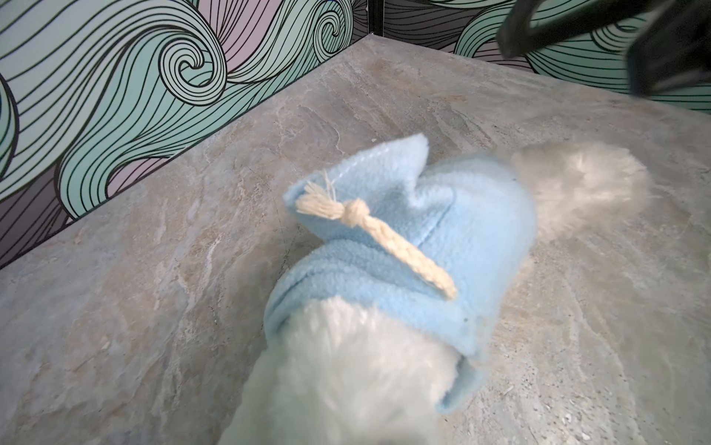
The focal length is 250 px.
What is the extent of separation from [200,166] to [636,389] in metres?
0.559

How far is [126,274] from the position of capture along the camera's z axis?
303 mm

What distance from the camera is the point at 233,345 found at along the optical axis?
0.247 meters

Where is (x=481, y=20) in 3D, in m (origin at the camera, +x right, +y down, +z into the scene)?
(0.282, -0.418, 0.535)

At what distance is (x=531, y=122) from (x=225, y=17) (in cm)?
53.7

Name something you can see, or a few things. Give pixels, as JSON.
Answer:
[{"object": "knotted white cord", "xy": [388, 238]}]

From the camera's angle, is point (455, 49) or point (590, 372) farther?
point (455, 49)

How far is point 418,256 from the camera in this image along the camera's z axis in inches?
3.06

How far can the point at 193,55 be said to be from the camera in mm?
422

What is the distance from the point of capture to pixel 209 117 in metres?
0.477

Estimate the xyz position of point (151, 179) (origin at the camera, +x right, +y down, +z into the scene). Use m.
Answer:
(-0.316, -0.073, 0.397)

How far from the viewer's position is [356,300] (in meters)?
0.074

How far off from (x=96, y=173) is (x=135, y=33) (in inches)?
8.02

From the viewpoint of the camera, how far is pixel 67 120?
0.344 metres

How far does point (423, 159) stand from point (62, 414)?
1.207ft

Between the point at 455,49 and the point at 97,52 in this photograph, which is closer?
the point at 97,52

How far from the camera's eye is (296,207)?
87 millimetres

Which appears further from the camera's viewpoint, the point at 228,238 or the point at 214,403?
the point at 228,238
